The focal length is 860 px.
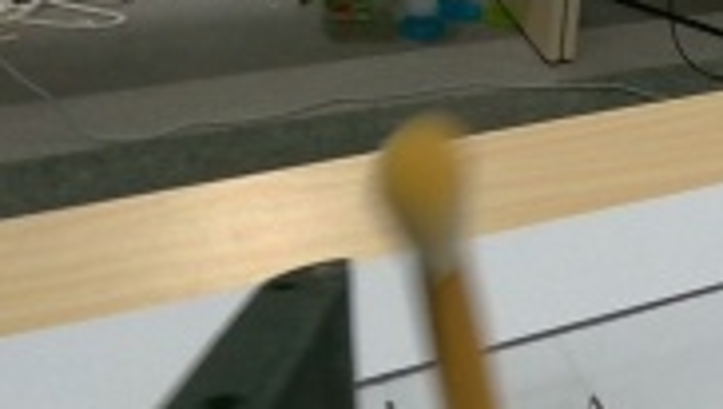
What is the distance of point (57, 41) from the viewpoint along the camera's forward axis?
1.871 m

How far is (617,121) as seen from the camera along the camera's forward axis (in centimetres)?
41.6

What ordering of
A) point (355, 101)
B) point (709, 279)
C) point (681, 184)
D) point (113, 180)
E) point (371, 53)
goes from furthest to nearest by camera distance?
point (371, 53)
point (355, 101)
point (113, 180)
point (681, 184)
point (709, 279)

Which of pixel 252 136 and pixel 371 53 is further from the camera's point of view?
pixel 371 53

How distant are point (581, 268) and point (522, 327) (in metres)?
0.039

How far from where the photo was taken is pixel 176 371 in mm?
285

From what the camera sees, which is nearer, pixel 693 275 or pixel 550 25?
pixel 693 275

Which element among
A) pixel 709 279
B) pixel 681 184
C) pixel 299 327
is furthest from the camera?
pixel 681 184

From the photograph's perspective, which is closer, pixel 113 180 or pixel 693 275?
pixel 693 275

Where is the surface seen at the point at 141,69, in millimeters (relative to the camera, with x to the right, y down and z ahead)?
(-413, -257, 1773)

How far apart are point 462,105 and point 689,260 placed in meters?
1.317

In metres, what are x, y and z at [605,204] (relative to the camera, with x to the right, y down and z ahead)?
(0.106, 0.000, 0.365)

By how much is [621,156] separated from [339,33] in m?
1.508

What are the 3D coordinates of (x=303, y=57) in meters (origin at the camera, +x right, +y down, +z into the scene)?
(-0.106, -0.290, 1.779)

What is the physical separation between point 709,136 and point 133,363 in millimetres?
279

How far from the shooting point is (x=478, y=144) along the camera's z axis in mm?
406

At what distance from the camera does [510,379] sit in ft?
0.498

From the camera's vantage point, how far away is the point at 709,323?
0.154 m

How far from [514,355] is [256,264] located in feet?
0.690

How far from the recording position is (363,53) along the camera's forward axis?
178.9 cm

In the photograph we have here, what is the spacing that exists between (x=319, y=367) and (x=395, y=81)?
1.626 metres

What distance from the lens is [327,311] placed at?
0.089m

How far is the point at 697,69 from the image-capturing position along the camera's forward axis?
5.406 feet
